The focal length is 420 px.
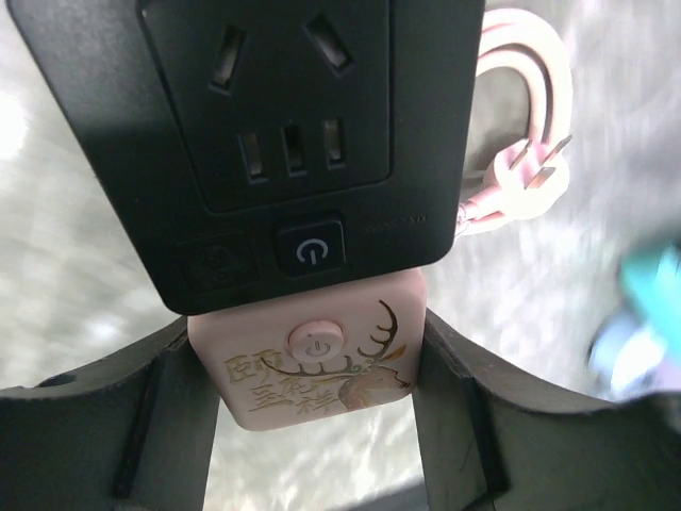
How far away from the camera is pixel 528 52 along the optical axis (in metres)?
0.19

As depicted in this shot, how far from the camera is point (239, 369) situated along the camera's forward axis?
0.11 m

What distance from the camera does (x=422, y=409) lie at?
4.63 inches

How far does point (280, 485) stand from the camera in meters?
0.33

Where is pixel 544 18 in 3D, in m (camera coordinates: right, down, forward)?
(0.092, -0.107, 0.185)

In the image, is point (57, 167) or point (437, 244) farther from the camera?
point (57, 167)

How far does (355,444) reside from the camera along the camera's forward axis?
1.113 feet

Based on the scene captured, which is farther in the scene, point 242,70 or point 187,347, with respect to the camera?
point 187,347

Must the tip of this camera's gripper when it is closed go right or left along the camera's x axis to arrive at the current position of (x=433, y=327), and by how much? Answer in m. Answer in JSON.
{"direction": "right", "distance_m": 0.032}

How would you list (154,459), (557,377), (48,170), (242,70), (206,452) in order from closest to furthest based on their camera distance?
(242,70) < (154,459) < (206,452) < (48,170) < (557,377)

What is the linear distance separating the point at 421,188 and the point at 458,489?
6.1cm

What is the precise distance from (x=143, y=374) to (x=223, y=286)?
0.02 m

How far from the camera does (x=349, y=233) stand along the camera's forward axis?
0.277 feet

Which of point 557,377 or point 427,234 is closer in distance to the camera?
point 427,234

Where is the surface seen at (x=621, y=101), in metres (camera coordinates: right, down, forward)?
(0.164, -0.091, 0.239)

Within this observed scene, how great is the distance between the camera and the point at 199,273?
84 mm

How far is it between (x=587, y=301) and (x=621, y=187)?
0.12 metres

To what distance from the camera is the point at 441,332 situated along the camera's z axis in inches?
4.30

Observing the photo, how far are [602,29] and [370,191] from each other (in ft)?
0.66

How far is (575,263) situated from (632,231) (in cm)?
6.1

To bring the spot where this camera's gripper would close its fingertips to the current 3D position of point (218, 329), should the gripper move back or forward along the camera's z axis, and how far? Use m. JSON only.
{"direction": "back", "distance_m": 0.053}

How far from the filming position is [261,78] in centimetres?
6.2

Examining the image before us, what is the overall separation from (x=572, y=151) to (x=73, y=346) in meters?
0.28

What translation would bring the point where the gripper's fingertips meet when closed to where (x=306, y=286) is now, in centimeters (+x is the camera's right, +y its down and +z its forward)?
(-0.1, -1.1, -5.7)

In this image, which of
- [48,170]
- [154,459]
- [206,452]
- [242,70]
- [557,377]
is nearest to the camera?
[242,70]

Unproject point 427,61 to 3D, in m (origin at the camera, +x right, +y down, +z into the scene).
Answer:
(0.014, -0.031, 0.066)

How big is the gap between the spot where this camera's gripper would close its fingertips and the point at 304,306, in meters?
0.05
